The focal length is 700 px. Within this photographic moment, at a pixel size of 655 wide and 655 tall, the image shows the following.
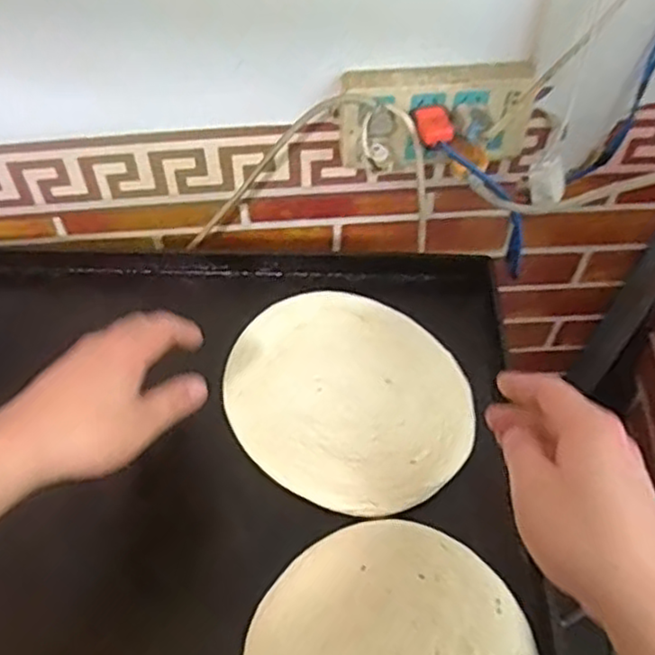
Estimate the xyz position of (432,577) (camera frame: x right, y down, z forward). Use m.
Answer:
(0.073, 0.173, 0.491)

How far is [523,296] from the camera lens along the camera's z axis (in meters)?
0.984

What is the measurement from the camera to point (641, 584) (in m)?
0.315

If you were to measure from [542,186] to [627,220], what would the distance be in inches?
9.04

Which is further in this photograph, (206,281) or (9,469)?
(206,281)

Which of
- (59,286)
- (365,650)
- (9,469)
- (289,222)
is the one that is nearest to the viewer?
(9,469)

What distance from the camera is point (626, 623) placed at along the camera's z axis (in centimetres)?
31.4

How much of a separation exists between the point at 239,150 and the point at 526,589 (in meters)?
0.505

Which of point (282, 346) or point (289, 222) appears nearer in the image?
point (282, 346)

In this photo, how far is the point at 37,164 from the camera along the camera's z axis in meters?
0.725

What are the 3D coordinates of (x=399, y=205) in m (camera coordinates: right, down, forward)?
(0.084, -0.143, 0.820)

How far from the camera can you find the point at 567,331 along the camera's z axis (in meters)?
1.043

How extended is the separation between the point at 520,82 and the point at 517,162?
0.126 metres

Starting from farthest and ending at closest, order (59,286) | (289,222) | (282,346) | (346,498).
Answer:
1. (289,222)
2. (59,286)
3. (282,346)
4. (346,498)

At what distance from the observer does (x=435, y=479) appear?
54.1 centimetres

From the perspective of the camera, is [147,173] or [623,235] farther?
[623,235]

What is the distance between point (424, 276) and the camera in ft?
2.287

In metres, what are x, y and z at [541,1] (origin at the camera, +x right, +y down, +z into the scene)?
(0.194, -0.296, 0.634)

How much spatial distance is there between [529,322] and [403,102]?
0.473m

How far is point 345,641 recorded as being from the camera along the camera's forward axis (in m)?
0.468

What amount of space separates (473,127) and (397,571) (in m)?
0.402

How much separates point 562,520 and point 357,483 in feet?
0.736

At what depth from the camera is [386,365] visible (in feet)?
2.022
